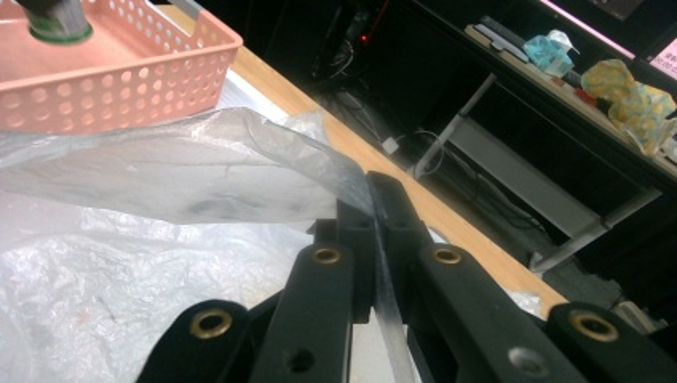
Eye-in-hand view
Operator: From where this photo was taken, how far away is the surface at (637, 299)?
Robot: ~1.760 m.
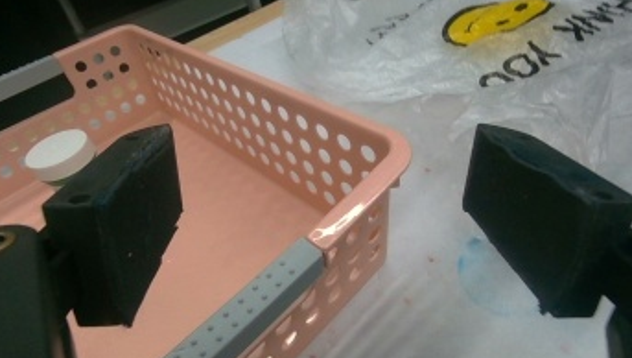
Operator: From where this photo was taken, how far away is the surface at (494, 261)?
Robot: ~0.215 m.
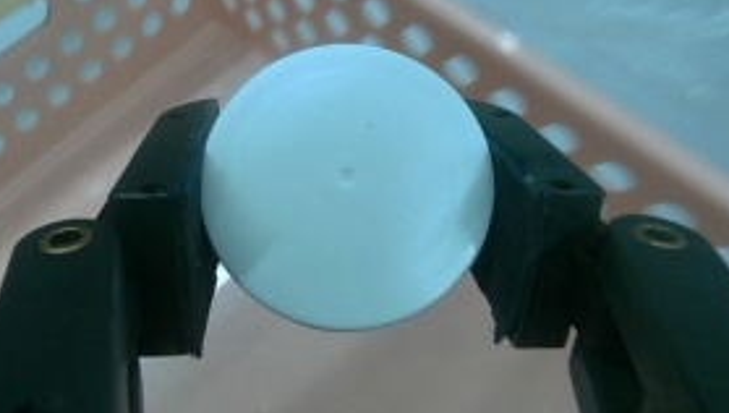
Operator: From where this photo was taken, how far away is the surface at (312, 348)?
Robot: ~0.185 m.
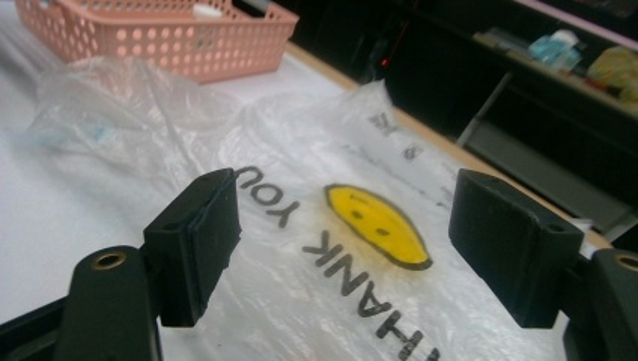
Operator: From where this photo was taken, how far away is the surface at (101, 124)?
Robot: ~0.278 m.
